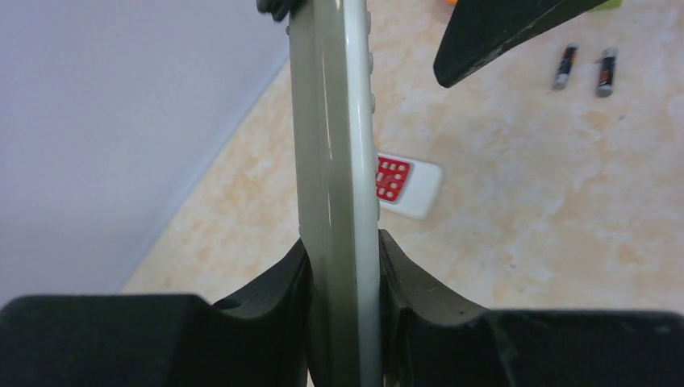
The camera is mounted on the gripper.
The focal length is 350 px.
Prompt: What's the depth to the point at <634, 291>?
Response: The point at <634, 291> sits about 22.7 centimeters away.

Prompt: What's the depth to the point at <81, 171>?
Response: The point at <81, 171> sits about 46.2 centimeters away.

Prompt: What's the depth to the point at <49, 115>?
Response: The point at <49, 115> sits about 41.6 centimeters away.

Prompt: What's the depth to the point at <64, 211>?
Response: The point at <64, 211> sits about 47.0 centimeters away.

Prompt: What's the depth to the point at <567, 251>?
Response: The point at <567, 251> sits about 25.5 centimeters away.

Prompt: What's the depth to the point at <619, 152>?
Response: The point at <619, 152> sits about 26.3 centimeters away.

